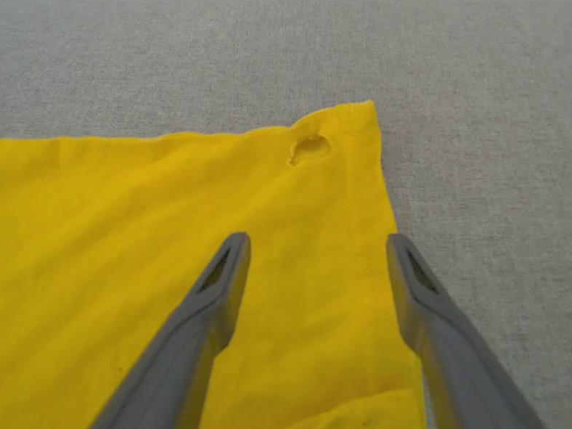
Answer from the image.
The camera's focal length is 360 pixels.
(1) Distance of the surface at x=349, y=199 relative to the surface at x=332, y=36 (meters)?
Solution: Approximately 0.126 meters.
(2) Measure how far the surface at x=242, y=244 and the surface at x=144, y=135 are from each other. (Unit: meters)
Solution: Approximately 0.108 meters.
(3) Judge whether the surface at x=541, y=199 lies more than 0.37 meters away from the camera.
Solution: No.
